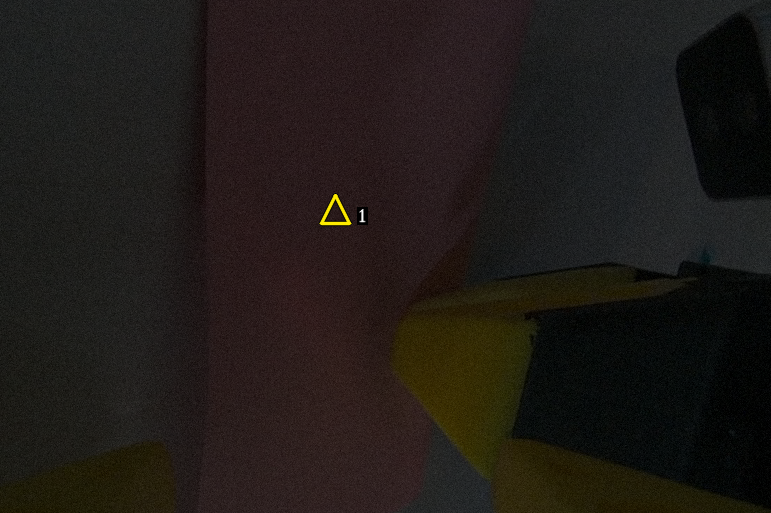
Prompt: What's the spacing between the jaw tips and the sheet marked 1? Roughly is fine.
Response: 5 cm

